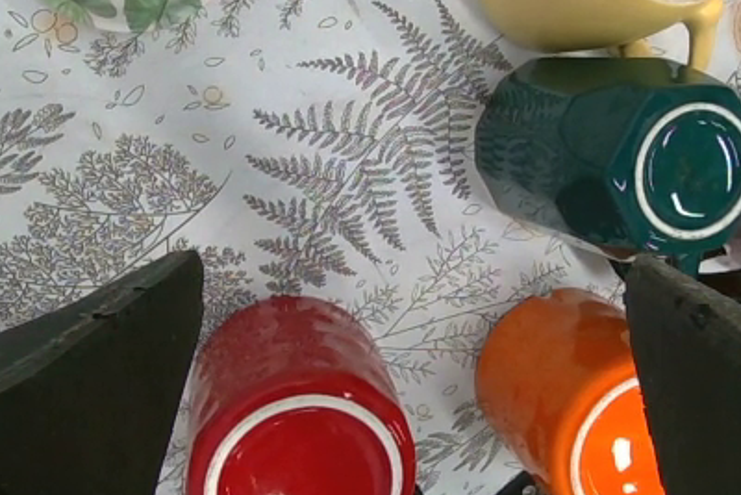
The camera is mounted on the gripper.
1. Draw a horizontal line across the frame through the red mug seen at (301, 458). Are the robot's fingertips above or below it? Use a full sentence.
The robot's fingertips appear above the red mug seen at (301, 458) in the frame.
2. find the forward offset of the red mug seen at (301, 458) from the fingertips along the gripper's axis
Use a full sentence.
For the fingertips to be even with the red mug seen at (301, 458), the arm must advance 0.5 cm.
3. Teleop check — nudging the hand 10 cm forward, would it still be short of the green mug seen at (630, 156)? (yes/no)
no
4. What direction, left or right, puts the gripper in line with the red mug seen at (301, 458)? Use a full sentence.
To center on the red mug seen at (301, 458), the arm must translate left.
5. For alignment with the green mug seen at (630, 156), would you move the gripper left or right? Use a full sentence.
Aligning the TCP with the green mug seen at (630, 156) requires a shift to the right.
